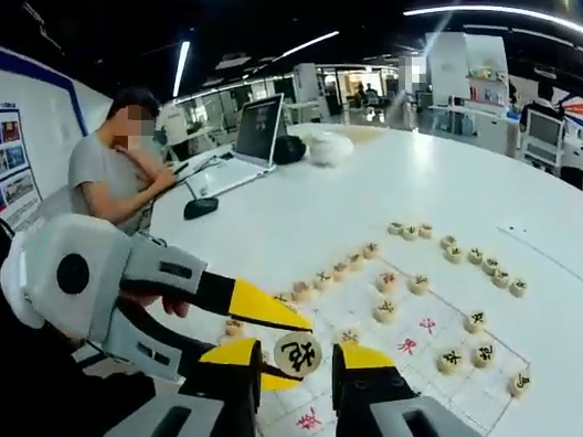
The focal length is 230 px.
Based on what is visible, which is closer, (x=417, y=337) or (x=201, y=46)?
(x=417, y=337)

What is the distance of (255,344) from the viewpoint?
98 millimetres

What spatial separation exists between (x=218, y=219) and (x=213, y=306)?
0.430 metres

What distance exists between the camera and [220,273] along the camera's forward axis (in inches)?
13.88

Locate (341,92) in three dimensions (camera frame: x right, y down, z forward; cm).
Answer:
(122.1, -316.5, 510.6)

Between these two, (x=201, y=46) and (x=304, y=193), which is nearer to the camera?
(x=304, y=193)

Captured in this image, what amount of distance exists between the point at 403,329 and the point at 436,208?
28.6cm

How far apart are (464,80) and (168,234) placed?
4.710 metres

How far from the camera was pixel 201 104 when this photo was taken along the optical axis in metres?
5.152

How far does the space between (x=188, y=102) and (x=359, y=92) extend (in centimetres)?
432.4

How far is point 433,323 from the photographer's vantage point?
202 millimetres

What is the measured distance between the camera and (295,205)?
1.654ft

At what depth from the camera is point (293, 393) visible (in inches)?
6.86

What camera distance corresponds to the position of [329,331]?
23.0 centimetres

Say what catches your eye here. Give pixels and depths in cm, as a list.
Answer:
- seated person [119,166]: 77.6 cm
- laptop [258,132]: 77.9 cm
- chessboard [423,342]: 18.8 cm

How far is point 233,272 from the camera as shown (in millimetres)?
350

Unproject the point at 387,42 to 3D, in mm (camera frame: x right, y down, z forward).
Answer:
(2098, -4031, 3817)
